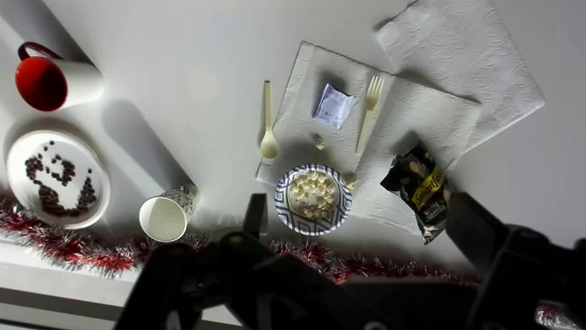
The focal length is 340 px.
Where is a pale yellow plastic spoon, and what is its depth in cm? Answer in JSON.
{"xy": [269, 143], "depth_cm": 65.7}
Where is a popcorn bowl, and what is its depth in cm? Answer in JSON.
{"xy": [284, 208], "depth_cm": 66.5}
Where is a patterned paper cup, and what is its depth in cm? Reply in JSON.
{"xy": [183, 201], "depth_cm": 62.1}
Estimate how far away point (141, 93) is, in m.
0.654
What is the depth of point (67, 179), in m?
0.721
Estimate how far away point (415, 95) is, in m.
0.608
